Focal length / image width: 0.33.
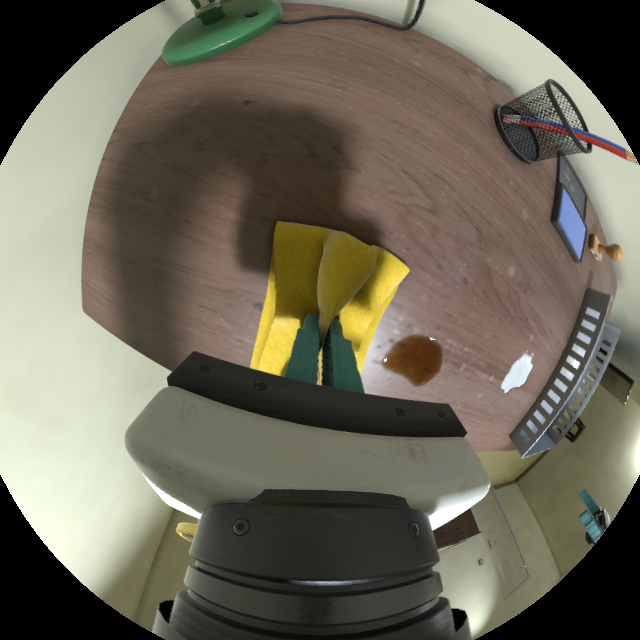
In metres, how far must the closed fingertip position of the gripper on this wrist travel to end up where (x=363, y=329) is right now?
0.039

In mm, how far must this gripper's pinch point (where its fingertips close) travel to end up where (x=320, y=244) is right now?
72

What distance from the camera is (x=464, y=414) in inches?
9.44

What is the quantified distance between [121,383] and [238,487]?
0.688 m

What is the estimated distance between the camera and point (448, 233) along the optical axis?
0.531 feet

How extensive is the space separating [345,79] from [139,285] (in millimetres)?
308

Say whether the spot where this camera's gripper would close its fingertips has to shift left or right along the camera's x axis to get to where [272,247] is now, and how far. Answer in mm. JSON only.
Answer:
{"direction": "left", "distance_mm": 41}

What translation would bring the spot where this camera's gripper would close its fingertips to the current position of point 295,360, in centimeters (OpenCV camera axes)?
(-1.3, 1.2, -8.0)

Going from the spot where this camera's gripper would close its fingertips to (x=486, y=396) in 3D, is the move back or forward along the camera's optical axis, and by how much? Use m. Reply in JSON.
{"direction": "forward", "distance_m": 0.044}

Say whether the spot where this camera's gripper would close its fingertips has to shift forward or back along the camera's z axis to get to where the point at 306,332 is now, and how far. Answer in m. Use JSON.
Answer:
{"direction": "back", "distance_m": 0.045}

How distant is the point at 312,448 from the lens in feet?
0.155

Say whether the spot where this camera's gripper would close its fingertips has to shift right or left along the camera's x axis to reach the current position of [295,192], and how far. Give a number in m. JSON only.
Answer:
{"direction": "left", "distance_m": 0.021}

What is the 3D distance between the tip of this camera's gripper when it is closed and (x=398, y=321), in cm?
7.3

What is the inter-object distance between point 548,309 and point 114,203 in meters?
0.596

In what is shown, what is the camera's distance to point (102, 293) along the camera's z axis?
7.27 inches

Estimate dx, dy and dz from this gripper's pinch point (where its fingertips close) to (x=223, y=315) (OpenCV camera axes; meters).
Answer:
(-0.094, -0.012, 0.007)

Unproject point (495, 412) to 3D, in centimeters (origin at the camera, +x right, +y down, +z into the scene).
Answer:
(28.7, 15.1, 24.4)

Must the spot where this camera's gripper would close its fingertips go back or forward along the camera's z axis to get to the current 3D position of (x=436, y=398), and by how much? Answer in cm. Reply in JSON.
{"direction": "forward", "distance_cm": 4.1}

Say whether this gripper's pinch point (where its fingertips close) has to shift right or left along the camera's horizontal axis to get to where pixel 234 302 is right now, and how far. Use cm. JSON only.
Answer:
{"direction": "left", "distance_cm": 8.1}

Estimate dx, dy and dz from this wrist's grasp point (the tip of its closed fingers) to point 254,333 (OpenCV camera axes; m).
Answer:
(-0.064, 0.005, 0.013)
